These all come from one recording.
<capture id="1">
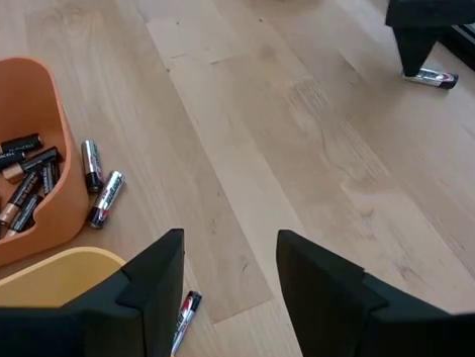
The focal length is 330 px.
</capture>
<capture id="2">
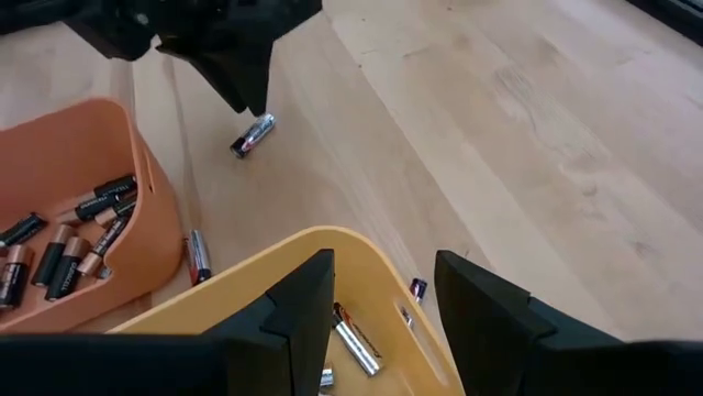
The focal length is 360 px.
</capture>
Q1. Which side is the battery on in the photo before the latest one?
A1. left

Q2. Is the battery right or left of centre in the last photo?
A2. left

